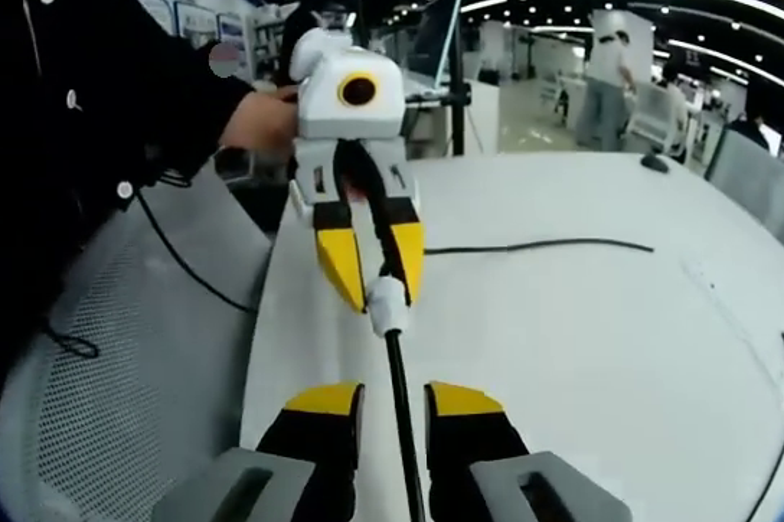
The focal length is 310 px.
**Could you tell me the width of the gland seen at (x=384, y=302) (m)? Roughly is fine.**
about 0.02 meters

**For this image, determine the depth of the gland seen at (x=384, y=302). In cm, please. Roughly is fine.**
about 16 centimeters

